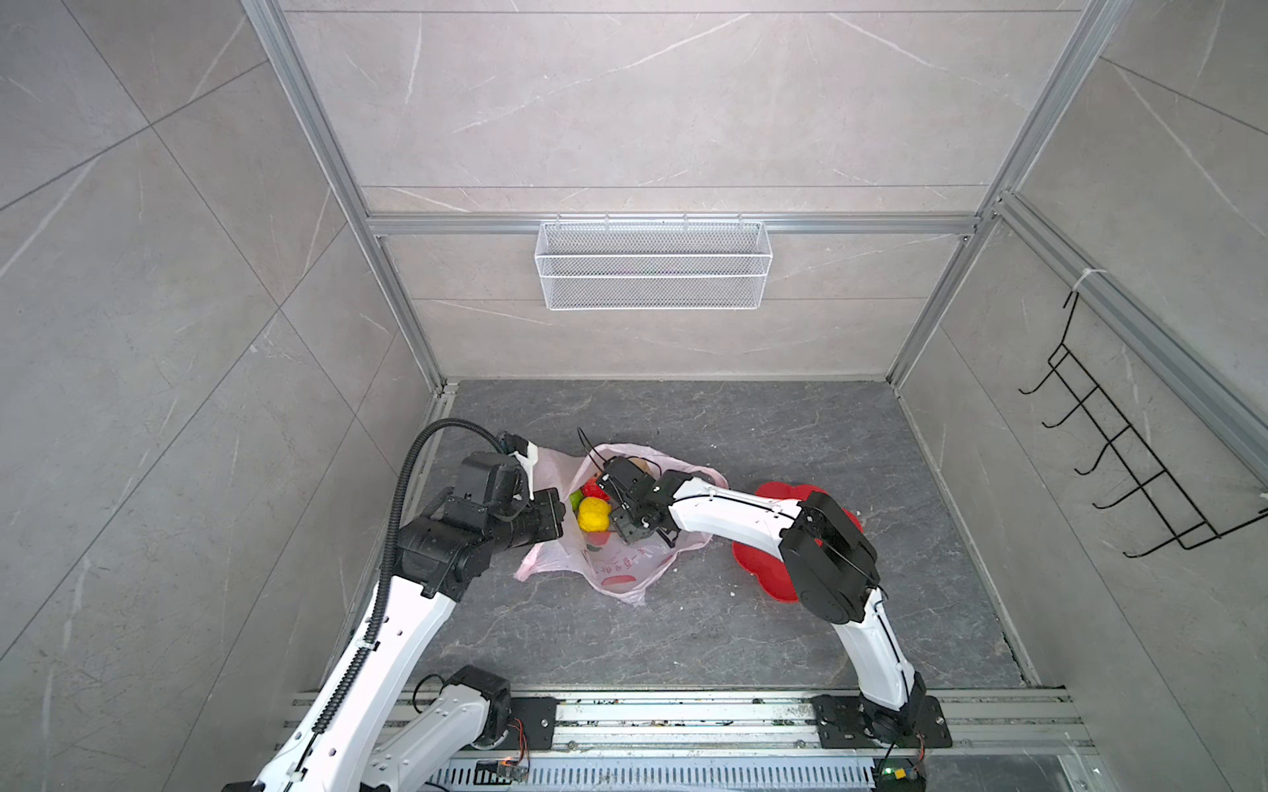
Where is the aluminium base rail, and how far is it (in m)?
(528, 730), 0.742 m
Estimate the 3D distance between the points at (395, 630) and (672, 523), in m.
0.362
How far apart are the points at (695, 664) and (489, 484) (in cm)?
51.1
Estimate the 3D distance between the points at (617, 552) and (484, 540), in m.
0.423
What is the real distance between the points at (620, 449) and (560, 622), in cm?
32.6
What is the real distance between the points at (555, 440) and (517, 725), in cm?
56.4
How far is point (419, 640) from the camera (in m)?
0.445
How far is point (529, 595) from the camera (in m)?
0.885
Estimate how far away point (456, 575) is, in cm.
47.2
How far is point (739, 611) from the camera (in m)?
0.868
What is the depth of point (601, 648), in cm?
82.6
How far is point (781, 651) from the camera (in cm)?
82.3
